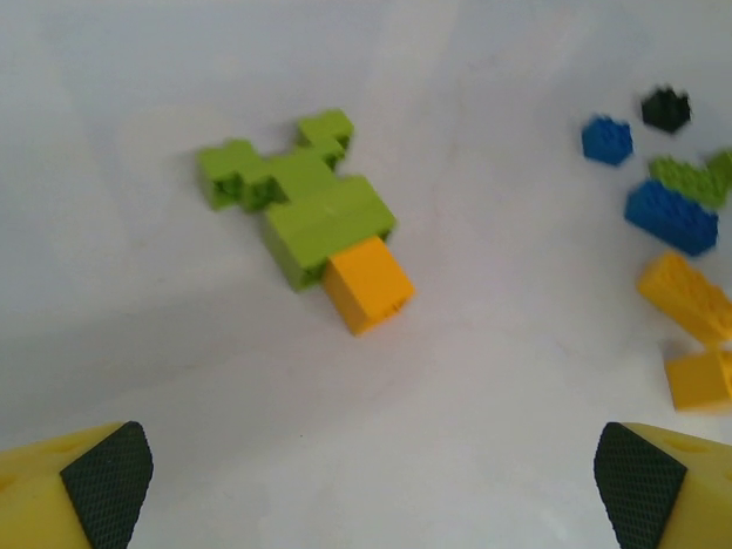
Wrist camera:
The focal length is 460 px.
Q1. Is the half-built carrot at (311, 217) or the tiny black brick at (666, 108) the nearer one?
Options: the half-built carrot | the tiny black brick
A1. the half-built carrot

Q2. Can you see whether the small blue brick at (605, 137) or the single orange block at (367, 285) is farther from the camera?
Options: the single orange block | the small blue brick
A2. the small blue brick

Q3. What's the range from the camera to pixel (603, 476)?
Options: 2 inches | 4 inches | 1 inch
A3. 4 inches

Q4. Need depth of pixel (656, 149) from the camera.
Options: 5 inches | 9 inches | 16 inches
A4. 16 inches

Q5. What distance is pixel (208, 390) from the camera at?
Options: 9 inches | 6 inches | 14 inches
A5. 9 inches

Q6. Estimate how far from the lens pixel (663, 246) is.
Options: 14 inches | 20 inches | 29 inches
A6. 14 inches

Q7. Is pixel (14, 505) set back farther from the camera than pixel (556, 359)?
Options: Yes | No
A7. No

